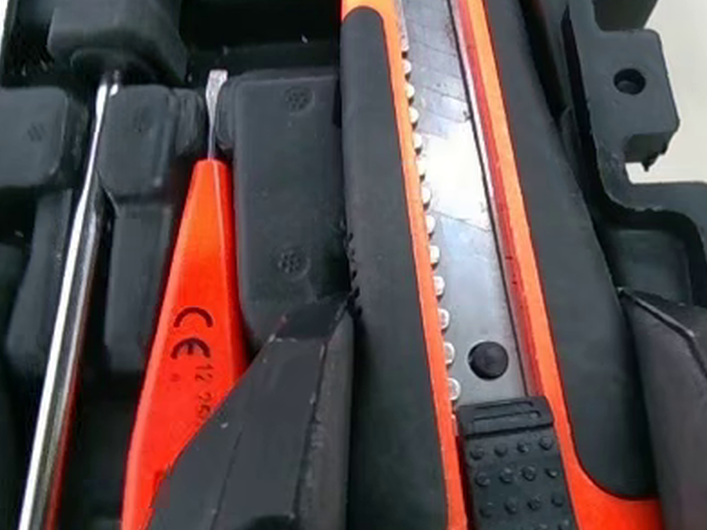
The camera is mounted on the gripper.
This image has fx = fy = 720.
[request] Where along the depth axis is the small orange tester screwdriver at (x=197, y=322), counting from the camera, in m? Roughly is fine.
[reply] About 0.11 metres.
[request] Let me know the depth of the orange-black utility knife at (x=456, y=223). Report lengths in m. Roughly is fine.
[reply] About 0.11 metres.
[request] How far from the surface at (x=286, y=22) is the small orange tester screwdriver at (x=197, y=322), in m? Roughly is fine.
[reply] About 0.06 metres.
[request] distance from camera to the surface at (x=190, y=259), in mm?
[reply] About 112 millimetres.
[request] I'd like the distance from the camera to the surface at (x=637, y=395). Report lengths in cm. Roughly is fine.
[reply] About 9 centimetres.
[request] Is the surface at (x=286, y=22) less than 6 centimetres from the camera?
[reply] No.
